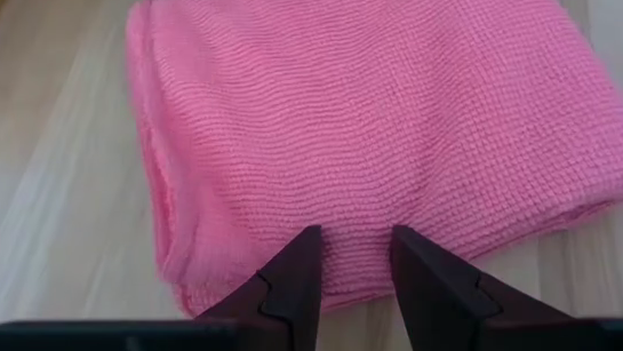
* **pixel (233, 127) z-depth:** 12.7 cm.
* **pixel (14, 199) z-depth:** 14.5 cm.
* **pixel (73, 296) z-depth:** 12.5 cm.
* **pixel (151, 207) z-depth:** 13.2 cm.
* **pixel (167, 316) z-depth:** 11.7 cm.
* **pixel (7, 234) z-depth:** 13.9 cm.
* **d(pixel (151, 207), pixel (114, 224)):** 1.4 cm.
* **pixel (114, 224) distance from lens:** 13.2 cm.
